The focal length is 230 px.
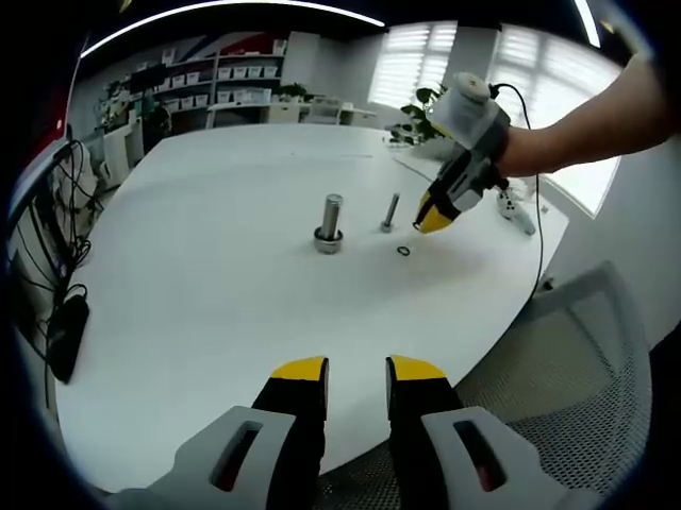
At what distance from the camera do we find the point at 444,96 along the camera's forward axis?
169 millimetres

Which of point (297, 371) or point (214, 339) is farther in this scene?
point (214, 339)

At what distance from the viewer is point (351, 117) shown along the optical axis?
2.667 meters

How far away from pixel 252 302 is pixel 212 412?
11.2 centimetres

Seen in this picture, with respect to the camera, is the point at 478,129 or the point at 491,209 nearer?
the point at 478,129

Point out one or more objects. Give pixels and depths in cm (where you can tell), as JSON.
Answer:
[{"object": "small stud", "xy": [391, 210], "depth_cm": 30.9}, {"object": "grey mesh chair", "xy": [575, 361]}, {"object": "washer", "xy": [403, 252], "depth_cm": 30.5}]

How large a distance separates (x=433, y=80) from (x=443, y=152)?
270.0 centimetres

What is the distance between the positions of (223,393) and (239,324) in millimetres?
66

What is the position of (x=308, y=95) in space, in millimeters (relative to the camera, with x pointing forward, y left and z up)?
(2721, 692, 2498)

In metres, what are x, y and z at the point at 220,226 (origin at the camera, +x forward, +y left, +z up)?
(0.269, 0.182, 0.044)

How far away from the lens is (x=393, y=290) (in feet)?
0.806

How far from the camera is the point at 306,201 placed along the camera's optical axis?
0.359 metres

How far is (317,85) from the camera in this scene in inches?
154.25

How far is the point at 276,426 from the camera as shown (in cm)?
5.4

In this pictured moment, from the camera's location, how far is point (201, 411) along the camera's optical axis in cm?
11.0

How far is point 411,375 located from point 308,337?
0.118m

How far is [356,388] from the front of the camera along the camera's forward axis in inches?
6.20

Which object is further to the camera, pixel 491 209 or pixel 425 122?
pixel 425 122
